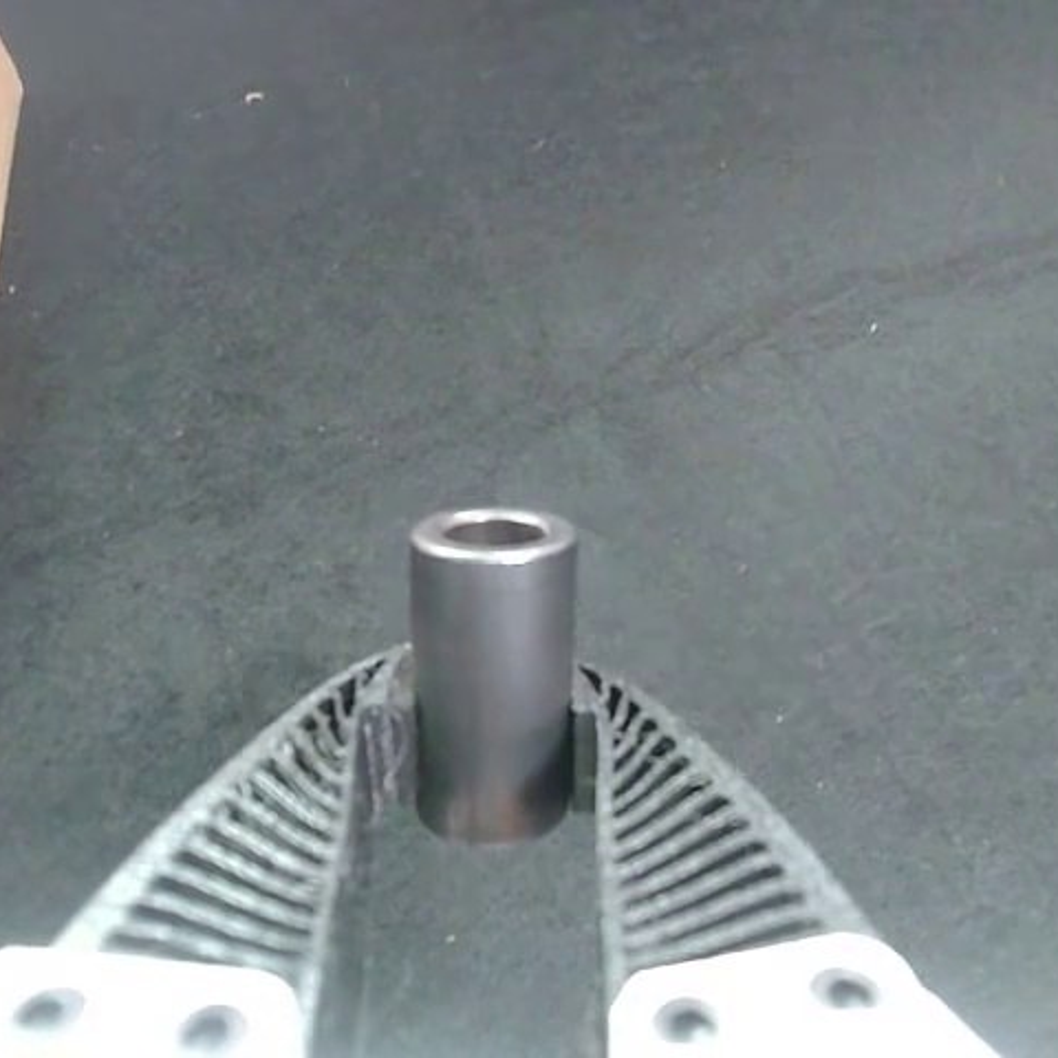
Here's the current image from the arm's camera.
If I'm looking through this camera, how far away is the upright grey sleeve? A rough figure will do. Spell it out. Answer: four inches
